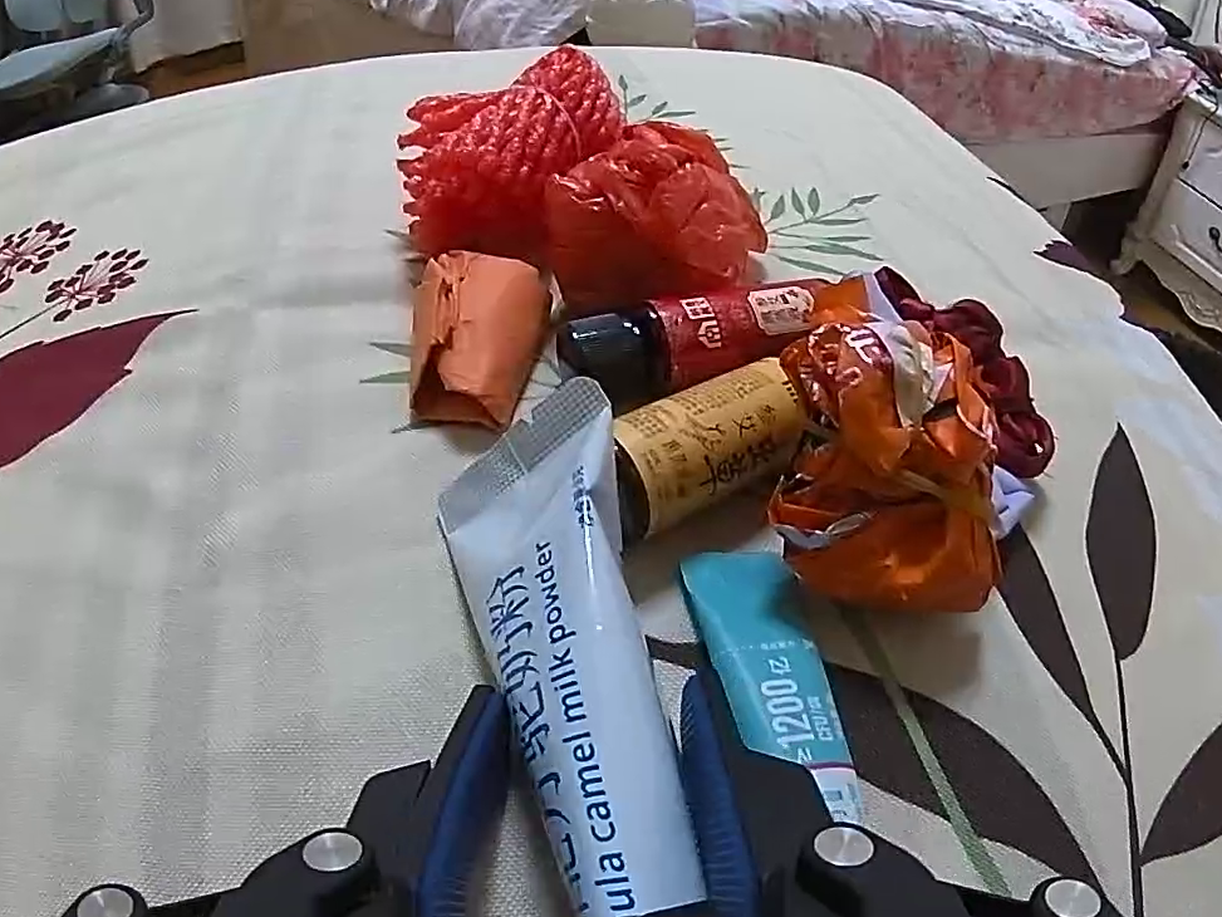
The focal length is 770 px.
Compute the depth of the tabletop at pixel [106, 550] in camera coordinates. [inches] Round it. approximately 6 inches
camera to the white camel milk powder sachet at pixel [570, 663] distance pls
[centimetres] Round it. approximately 11 centimetres
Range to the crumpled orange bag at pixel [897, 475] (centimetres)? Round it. approximately 13 centimetres
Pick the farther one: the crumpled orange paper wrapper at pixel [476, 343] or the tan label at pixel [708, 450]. the crumpled orange paper wrapper
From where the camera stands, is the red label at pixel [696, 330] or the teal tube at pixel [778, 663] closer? the teal tube
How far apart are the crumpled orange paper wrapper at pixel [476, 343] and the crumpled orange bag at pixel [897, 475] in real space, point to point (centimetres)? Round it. approximately 9 centimetres
